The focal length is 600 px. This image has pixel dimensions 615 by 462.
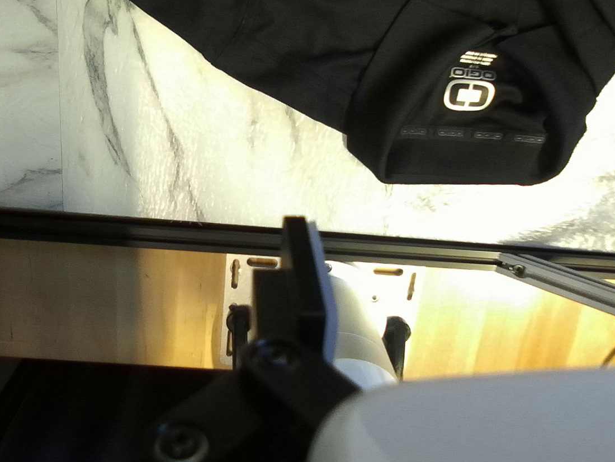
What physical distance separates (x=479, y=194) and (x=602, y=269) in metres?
0.137

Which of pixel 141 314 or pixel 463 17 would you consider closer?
pixel 463 17

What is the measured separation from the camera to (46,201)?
52.3cm

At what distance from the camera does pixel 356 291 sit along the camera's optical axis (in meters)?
0.572

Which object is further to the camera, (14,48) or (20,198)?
(20,198)

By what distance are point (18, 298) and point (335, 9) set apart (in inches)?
15.57

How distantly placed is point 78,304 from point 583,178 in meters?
0.478

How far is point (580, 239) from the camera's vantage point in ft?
1.916

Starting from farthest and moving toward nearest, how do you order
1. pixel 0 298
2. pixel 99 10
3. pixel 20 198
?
pixel 0 298 → pixel 20 198 → pixel 99 10

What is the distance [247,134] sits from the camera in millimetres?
521

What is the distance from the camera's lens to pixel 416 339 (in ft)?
2.012

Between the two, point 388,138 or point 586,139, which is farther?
point 586,139

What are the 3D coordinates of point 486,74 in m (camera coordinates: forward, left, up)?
(0.506, -0.140, 0.124)

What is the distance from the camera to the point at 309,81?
0.506 metres

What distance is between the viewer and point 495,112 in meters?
0.506

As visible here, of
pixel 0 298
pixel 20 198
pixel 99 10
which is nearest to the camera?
pixel 99 10

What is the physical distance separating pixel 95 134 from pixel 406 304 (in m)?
0.330

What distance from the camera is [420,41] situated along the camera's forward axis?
50.1 cm

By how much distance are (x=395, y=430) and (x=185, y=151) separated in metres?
0.473

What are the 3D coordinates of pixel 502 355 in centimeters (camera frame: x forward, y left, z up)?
(62.5, -19.1, -12.4)

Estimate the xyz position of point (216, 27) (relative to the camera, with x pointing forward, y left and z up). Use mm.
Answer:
(482, 74, 163)

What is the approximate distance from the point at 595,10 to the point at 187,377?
28.38 inches

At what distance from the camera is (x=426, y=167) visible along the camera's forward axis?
0.529 metres
